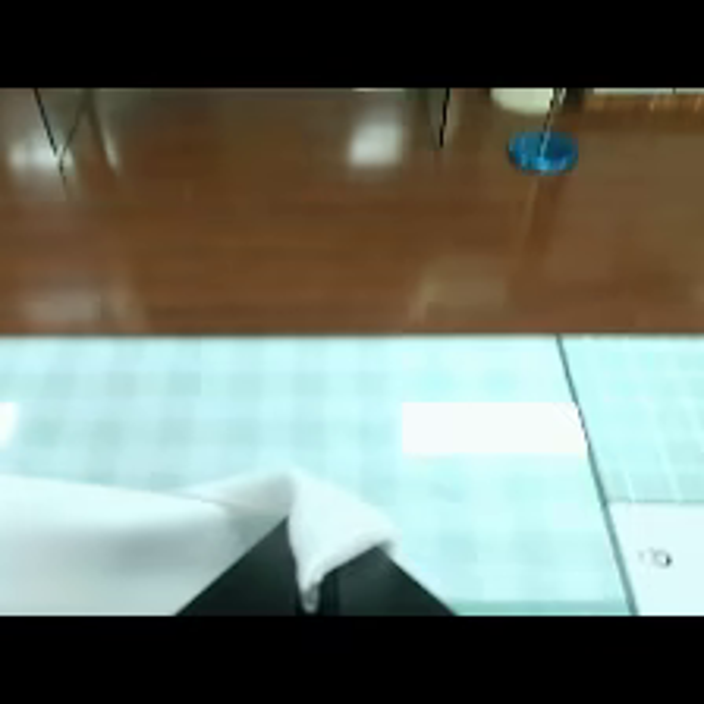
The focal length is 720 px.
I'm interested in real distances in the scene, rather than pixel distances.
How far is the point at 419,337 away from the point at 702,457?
0.365 metres

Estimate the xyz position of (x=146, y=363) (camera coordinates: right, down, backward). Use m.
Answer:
(-0.208, -0.037, -0.940)

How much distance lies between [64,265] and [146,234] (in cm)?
13.4

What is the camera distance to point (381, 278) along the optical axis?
1052 millimetres

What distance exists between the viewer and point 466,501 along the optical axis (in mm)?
803

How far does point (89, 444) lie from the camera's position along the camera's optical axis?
2.803ft

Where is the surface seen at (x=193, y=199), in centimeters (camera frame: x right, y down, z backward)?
(-18.4, -31.4, -117.8)

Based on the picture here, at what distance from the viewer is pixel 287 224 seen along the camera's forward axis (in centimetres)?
113.6

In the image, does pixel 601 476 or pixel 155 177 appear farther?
pixel 155 177

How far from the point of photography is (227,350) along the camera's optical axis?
0.954 metres

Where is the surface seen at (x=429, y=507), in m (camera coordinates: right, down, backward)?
(0.137, 0.129, -0.799)

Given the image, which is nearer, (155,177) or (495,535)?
(495,535)

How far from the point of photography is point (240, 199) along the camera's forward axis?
1.177 meters

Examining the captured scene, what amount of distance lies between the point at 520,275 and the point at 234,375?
45.3 centimetres

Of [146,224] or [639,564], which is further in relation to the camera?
[146,224]

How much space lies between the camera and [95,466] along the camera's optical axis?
2.737ft

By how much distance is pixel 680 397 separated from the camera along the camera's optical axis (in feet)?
2.953

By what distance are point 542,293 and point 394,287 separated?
8.28 inches

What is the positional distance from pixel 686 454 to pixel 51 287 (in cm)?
86.5

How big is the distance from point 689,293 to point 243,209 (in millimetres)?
680

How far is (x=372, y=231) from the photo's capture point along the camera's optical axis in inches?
44.26
